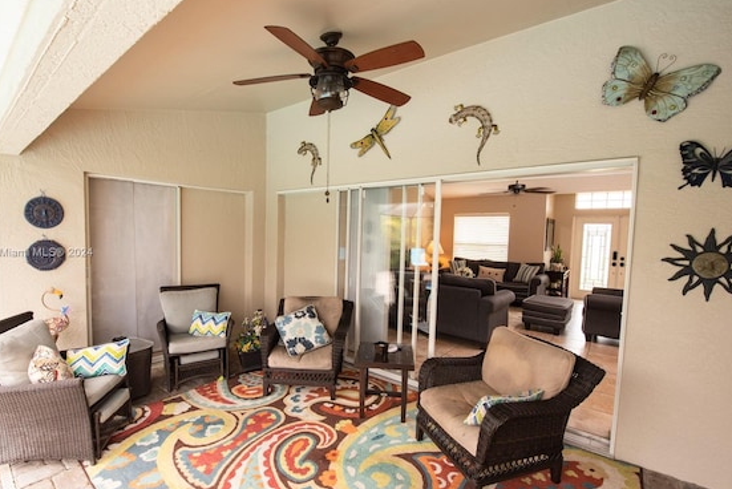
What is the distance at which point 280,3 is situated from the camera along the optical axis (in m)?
2.12

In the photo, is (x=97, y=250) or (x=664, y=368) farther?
(x=97, y=250)

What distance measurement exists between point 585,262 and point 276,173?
26.0 feet

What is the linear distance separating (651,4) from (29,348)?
474 centimetres

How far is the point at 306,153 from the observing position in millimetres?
4374

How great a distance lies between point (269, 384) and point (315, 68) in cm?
276

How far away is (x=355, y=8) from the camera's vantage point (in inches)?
90.1

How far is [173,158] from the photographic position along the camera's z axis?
395 cm

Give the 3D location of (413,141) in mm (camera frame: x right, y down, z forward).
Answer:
(458, -1010, 3473)

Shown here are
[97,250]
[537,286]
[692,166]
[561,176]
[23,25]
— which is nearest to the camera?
[23,25]

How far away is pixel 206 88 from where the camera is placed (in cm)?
338

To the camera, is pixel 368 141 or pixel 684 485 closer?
pixel 684 485

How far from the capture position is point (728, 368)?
2.23 metres

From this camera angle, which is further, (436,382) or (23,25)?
(436,382)

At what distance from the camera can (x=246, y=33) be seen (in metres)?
2.40

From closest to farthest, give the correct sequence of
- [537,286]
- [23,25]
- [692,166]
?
[23,25] → [692,166] → [537,286]

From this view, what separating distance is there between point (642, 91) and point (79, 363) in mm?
4397

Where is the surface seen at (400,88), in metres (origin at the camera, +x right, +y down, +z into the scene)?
(0.33, -1.55, 3.52)

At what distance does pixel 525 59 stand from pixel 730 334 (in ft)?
7.55

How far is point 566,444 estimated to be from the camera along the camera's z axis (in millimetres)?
2737

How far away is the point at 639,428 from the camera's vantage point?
248 centimetres

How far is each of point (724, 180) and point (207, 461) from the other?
3.73m

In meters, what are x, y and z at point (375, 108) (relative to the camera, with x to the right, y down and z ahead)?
(0.09, -1.44, 3.73)
